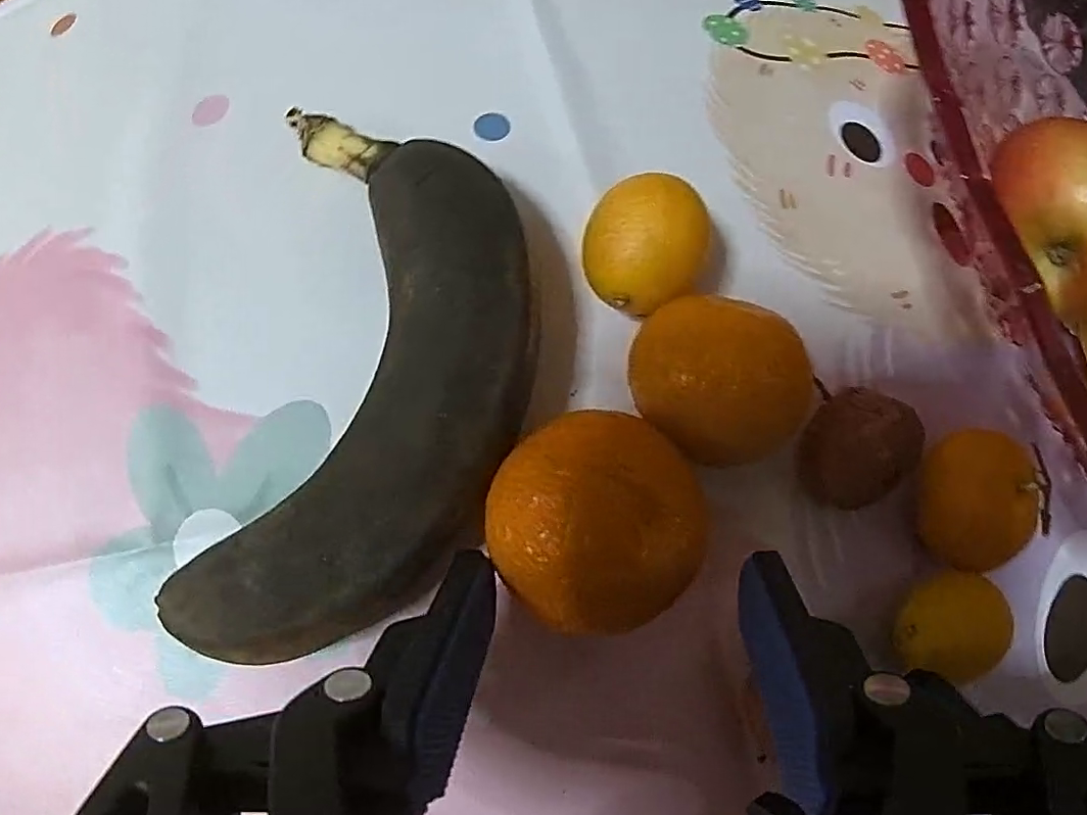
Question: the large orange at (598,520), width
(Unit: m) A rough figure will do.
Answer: 0.04 meters

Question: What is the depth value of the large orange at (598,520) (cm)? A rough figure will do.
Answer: 11 centimeters

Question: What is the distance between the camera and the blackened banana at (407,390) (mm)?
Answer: 118 millimeters

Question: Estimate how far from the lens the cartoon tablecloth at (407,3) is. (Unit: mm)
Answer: 170 millimeters

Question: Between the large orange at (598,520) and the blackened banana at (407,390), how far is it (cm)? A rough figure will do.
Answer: 4 centimeters

